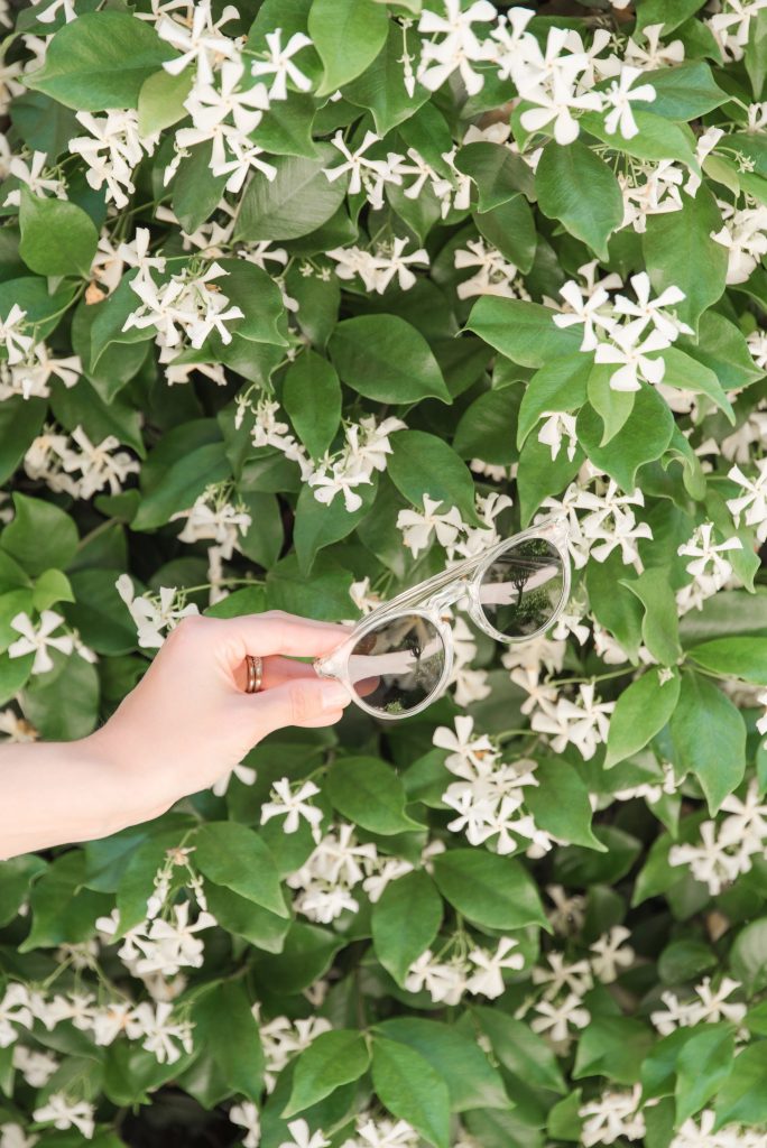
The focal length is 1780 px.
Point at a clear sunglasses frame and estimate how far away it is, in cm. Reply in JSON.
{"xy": [435, 607], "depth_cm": 84.6}
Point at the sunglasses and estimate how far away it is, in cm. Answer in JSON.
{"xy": [422, 630], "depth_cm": 84.3}
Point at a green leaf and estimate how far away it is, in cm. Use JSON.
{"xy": [100, 61], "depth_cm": 78.6}
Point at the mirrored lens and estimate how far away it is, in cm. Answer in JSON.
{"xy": [523, 588], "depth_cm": 86.5}
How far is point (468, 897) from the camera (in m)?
0.982
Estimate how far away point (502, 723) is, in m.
1.017
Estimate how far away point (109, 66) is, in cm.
78.7
